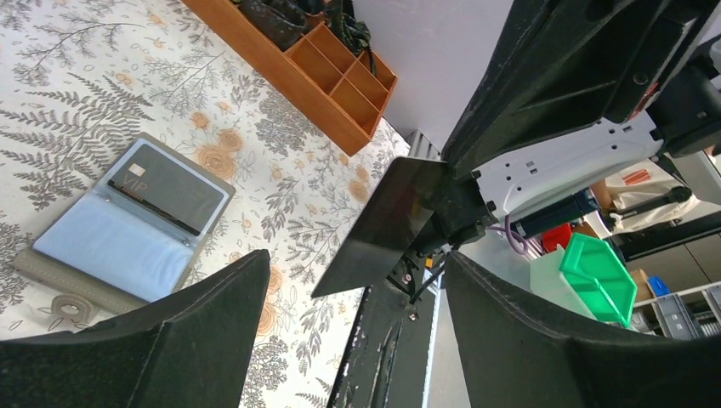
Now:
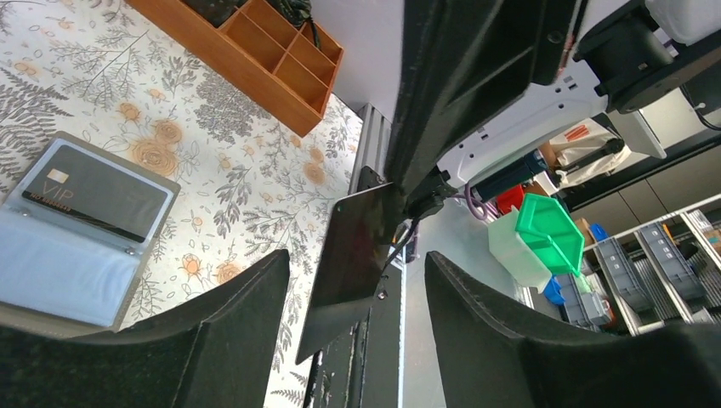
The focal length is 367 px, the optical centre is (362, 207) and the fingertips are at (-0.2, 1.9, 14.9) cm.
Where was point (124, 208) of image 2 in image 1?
[186, 204]
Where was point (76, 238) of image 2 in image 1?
[145, 225]
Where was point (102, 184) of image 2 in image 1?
[171, 181]
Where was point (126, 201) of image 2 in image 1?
[188, 198]
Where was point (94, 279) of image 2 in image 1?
[154, 262]
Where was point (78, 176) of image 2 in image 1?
[152, 171]
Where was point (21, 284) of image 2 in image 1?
[97, 258]
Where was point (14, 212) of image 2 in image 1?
[99, 197]
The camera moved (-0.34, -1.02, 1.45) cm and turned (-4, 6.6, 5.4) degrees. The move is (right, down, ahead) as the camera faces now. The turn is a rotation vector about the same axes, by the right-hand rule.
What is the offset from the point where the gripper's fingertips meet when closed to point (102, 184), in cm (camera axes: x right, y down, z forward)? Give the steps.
In image 1: (171, 181)
Lens distortion: small, but the parallax is too slight for a reliable depth
Estimated depth ≈ 29.8 cm
Right of the camera ≈ -21.4 cm
Down from the camera ≈ -1.9 cm
Offset = (right, down, depth) - fingertips = (-21.4, -1.9, 29.8) - (-0.2, 1.9, 14.9) = (-21.2, -3.8, 14.9) cm
Between the fingers? no
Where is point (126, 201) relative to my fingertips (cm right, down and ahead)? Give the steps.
In image 1: (188, 198)
Lens distortion: small, but the parallax is too slight for a reliable depth
Estimated depth ≈ 30.6 cm
Right of the camera ≈ -19.9 cm
Down from the camera ≈ -0.5 cm
Offset = (right, down, depth) - fingertips = (-19.9, -0.5, 30.6) - (-0.2, 1.9, 14.9) = (-19.7, -2.4, 15.7) cm
Between the fingers? no
